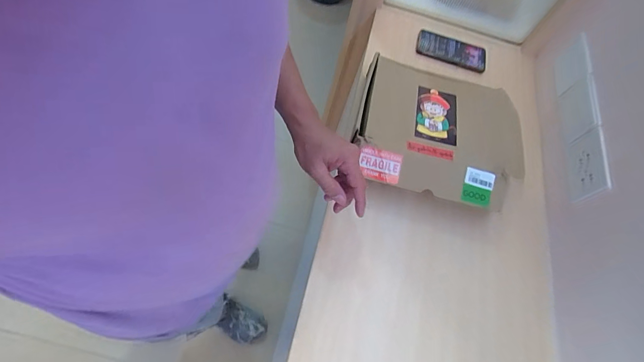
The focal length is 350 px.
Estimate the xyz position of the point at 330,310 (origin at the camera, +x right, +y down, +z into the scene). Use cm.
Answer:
(1.4, 19.9, 53.0)

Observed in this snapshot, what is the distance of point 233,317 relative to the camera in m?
1.207

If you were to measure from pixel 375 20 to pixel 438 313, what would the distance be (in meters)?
0.639

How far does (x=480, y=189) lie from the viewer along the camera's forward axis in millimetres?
586

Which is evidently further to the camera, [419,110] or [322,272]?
[419,110]

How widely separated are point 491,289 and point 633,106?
33.5 centimetres

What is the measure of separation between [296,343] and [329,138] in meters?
0.302

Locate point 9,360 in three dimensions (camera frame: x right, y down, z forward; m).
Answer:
(-1.012, 0.581, 1.121)

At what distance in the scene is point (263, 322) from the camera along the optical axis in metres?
1.236

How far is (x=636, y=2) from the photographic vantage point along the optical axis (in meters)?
0.514

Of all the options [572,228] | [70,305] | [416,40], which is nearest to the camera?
[70,305]

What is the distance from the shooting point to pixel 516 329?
56.3 centimetres

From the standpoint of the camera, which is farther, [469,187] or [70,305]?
[469,187]

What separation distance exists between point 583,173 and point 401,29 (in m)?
0.470

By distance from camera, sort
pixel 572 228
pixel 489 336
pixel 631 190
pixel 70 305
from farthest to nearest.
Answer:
pixel 572 228 > pixel 489 336 > pixel 631 190 > pixel 70 305

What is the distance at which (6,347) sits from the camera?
1131 mm

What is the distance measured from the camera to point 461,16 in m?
0.807

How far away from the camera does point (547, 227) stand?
65.2cm

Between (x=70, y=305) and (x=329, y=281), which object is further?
(x=329, y=281)

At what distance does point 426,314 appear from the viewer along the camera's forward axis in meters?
0.553

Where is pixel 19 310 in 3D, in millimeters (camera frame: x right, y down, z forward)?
(-1028, 440, 1176)

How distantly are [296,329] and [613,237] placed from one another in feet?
1.633

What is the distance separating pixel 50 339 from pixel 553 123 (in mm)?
1606
